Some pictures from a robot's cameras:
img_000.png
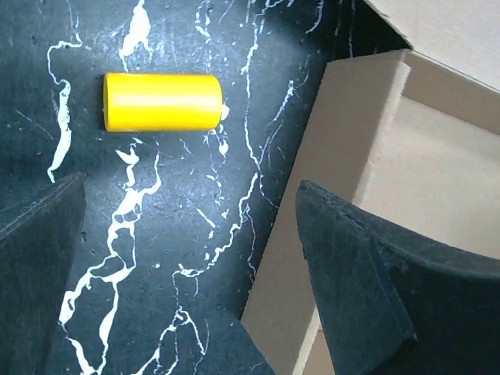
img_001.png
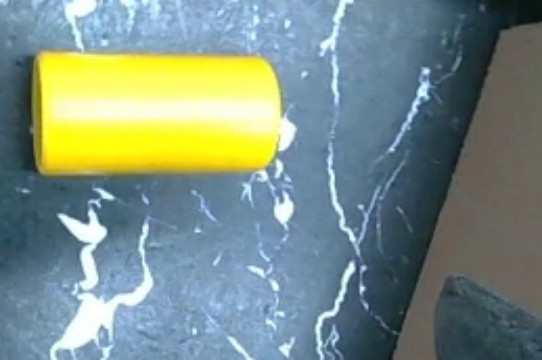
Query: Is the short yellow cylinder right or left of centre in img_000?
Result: left
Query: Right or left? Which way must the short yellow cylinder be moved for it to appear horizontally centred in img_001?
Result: right
